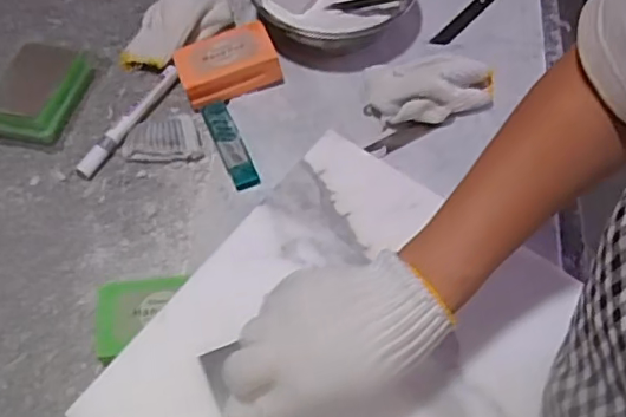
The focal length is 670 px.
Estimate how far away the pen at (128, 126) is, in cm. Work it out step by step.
Opposite edges: (176, 69), (79, 177)
True span across the view ~ 13.5 cm
Span in pixels = sqrt((176 - 79)**2 + (177 - 69)**2) = 145 px
Distance = focal length * true span / span in pixels = 670 * 13.5 / 145 = 62.4 cm
